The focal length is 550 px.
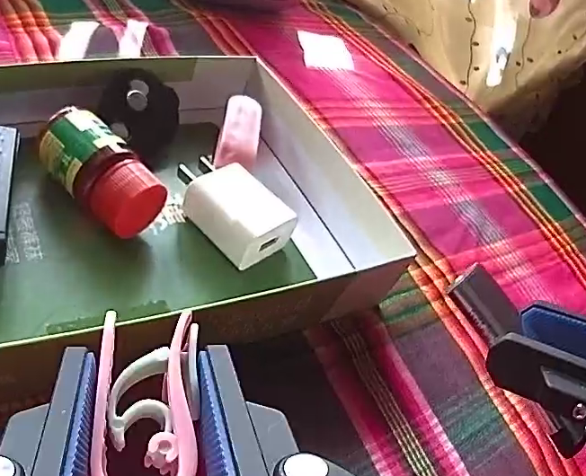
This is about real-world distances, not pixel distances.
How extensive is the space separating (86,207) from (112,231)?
1.5 centimetres

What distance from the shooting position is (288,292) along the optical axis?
19.0 cm

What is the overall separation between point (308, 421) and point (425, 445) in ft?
0.172

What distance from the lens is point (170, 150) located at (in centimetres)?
27.1

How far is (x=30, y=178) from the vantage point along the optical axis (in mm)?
223

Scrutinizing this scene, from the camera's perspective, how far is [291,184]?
0.286m

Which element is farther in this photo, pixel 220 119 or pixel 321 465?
pixel 220 119

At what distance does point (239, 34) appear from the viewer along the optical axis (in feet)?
1.325

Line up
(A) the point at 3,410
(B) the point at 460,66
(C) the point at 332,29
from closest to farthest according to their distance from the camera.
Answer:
(A) the point at 3,410 → (C) the point at 332,29 → (B) the point at 460,66

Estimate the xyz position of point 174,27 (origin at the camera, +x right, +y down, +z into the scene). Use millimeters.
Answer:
(-81, -154, 376)

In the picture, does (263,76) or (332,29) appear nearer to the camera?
(263,76)

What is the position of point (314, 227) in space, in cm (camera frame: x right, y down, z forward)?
(1.0, -0.5, 27.1)

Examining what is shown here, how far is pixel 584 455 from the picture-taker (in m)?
0.237

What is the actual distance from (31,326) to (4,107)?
0.382 ft

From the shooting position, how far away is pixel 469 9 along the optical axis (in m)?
0.594

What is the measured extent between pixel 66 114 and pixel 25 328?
0.304ft

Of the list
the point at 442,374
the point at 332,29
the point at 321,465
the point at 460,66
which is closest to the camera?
the point at 321,465

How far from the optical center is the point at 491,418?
0.759ft

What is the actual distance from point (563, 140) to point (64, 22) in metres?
0.923

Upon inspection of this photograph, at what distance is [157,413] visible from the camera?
0.386 ft

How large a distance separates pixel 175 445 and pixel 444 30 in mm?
619

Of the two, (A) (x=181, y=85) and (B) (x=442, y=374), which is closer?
(B) (x=442, y=374)

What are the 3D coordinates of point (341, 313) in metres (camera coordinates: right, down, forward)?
(0.021, 0.032, 0.234)
